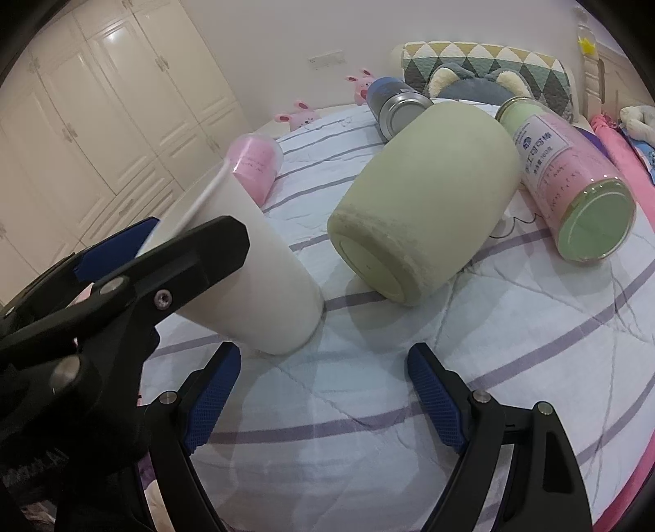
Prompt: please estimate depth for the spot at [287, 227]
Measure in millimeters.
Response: 202 mm

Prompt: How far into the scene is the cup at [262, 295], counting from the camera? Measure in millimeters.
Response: 97 mm

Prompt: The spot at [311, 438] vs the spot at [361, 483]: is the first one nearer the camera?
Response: nope

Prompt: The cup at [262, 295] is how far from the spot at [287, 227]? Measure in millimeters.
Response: 116 mm

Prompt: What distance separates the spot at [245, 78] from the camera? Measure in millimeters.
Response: 1317 mm

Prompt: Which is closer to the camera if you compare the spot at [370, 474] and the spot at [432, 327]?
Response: the spot at [370, 474]

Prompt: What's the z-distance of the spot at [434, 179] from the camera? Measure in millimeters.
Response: 89 mm

